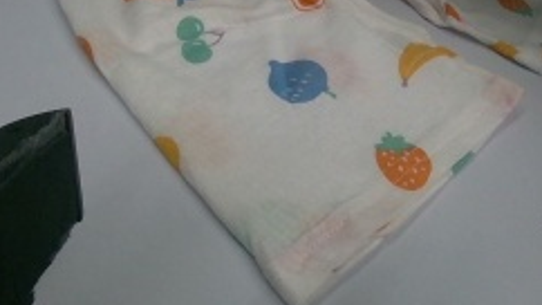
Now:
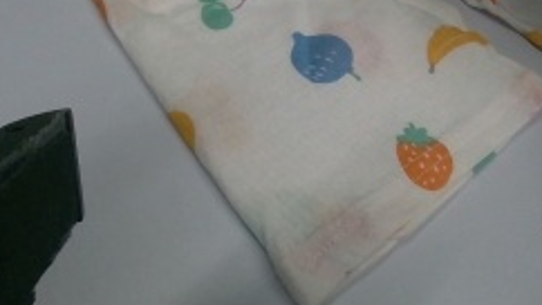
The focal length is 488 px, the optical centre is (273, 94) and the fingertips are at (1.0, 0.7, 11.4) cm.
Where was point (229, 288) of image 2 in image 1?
[219, 293]
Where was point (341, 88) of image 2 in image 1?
[318, 106]
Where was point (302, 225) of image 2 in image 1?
[287, 230]
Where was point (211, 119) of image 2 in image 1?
[195, 142]
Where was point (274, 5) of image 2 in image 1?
[250, 38]
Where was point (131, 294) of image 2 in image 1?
out of view
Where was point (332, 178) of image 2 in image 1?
[314, 186]
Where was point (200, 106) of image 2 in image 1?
[184, 131]
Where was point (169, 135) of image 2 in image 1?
[155, 158]
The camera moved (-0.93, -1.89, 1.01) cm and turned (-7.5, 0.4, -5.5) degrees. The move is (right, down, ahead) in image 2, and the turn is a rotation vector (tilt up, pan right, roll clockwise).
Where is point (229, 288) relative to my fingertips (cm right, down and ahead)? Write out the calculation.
In image 1: (219, 293)
Lens distortion: small
Without the rotation = (219, 293) rotated by (7.5, -0.4, 5.5) degrees = (203, 216)
Shift in y = 216 − 288 = -72 px
Pixels from centre = 216 − 94 = 122 px
Depth = (focal length × move down − pixels from centre × move ahead) / shift = (488 × (-1.89) − 122 × 1.01) / (-72) = (-922.32 − 123.22) / (-72) = -1045.54 / (-72) = 14.5 cm
Right of the camera = (x − centre x) × depth / focal length = (229 − 273) × 14.5 / 488 = -1.3 cm
Down from the camera = (y − centre y) × depth / focal length = (288 − 94) × 14.5 / 488 = 5.8 cm
From the fingertips = (right, down, depth) − fingertips = (-1.3, 5.8, 14.5) − (1.0, 0.7, 11.4) = (-2.3, 5.1, 3.1) cm
Would closing now pinch that exact spot? no
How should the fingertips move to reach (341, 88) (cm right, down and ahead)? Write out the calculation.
In image 1: (318, 106)
Lens distortion: small
Without the rotation = (318, 106) rotated by (7.5, -0.4, 5.5) degrees = (316, 46)
Shift in y = 46 − 88 = -42 px
Pixels from centre = 46 − 94 = -48 px
Depth = (focal length × move down − pixels from centre × move ahead) / shift = (488 × (-1.89) − (-48) × 1.01) / (-42) = (-922.32 − (-48.48)) / (-42) = -873.84 / (-42) = 20.8 cm
Right of the camera = (x − centre x) × depth / focal length = (341 − 273) × 20.8 / 488 = 2.9 cm
Down from the camera = (y − centre y) × depth / focal length = (88 − 94) × 20.8 / 488 = -0.3 cm
From the fingertips = (right, down, depth) − fingertips = (2.9, -0.3, 20.8) − (1.0, 0.7, 11.4) = (1.9, -1.0, 9.4) cm
Would closing now pinch that exact spot? no
